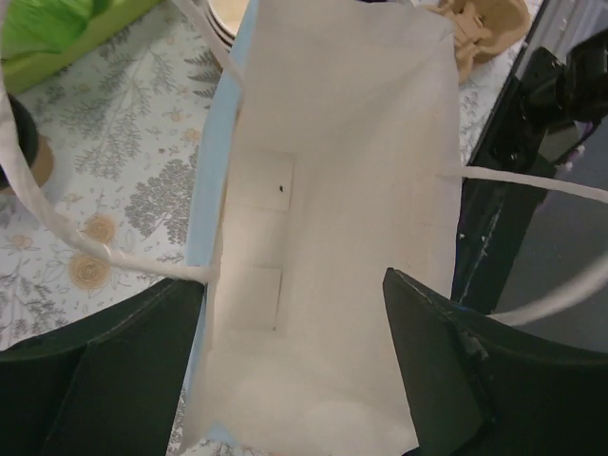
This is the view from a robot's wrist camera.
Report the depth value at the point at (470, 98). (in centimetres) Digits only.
52.3
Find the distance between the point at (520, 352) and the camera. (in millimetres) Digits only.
66
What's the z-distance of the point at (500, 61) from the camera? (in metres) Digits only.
0.542
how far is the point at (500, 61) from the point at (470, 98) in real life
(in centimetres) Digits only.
8.4
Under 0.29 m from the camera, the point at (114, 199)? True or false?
false
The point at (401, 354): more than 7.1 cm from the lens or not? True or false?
true
